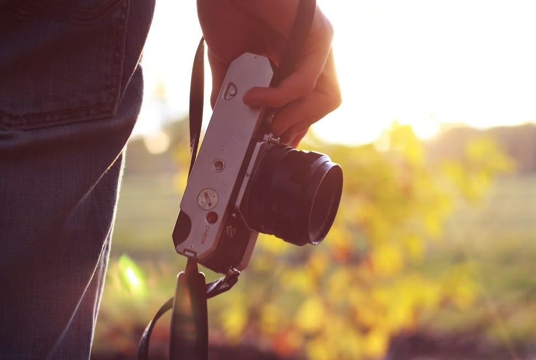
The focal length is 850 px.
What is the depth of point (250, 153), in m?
0.56
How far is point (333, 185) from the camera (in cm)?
58.1
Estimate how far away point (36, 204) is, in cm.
45.2
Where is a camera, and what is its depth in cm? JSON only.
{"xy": [252, 181], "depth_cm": 56.1}
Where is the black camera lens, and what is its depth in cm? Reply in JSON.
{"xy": [294, 194], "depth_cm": 55.1}
